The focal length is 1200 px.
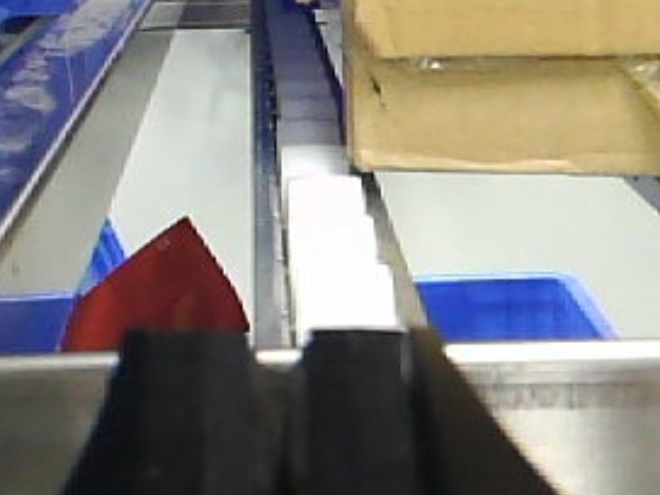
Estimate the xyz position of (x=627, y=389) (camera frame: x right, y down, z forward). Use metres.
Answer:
(0.046, 0.022, 0.196)

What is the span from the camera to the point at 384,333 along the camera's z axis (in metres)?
0.112

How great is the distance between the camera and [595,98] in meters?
0.329

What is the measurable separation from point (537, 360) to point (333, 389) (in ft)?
0.323

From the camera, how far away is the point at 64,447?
18.4 cm

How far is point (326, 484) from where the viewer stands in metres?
0.094

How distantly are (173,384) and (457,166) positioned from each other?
246 millimetres

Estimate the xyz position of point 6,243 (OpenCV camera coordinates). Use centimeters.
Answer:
(-7.9, -0.1, 29.6)

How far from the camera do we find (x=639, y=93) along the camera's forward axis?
1.076 feet

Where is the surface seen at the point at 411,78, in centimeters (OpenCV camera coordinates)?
(2.2, -4.6, 33.2)

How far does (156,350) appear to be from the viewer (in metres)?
0.108

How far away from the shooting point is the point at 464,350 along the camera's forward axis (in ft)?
0.635

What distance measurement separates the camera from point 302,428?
9.9 centimetres

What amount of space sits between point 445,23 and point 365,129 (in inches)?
1.59

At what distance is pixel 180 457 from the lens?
0.306 ft
